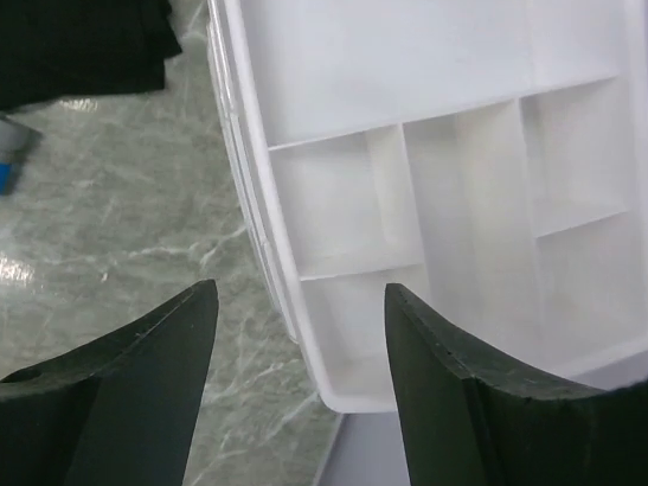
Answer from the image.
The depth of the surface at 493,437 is 2.3 inches.
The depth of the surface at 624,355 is 9.8 inches.
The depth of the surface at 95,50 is 13.9 inches.
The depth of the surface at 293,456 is 19.3 inches.
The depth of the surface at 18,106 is 14.2 inches.
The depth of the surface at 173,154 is 16.0 inches.
